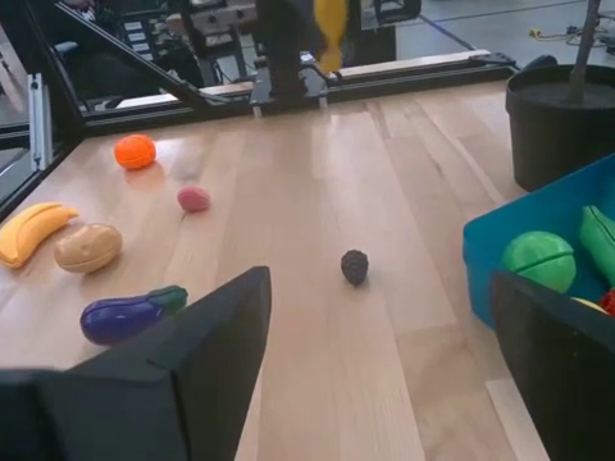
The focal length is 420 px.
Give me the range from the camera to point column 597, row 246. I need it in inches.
The range from the camera to point column 597, row 246 is 11.6 inches.

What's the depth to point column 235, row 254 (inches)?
From where the picture was taken, point column 235, row 254 is about 15.8 inches away.

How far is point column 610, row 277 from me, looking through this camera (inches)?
The z-distance from the camera to point column 610, row 277 is 11.0 inches.

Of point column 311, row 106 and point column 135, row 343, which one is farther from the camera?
Of point column 135, row 343 and point column 311, row 106, the more distant from the viewpoint is point column 311, row 106.

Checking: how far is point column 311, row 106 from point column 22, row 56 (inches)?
In the real scene, point column 311, row 106 and point column 22, row 56 are separated by 17.3 inches, point to point.

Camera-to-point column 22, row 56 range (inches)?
Relative to the camera, point column 22, row 56 sits at a depth of 25.7 inches.

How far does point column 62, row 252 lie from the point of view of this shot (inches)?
Point column 62, row 252 appears at a camera distance of 15.4 inches.

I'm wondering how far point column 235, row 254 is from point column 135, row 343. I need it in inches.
A straight line from point column 135, row 343 to point column 235, row 254 would be 13.1 inches long.

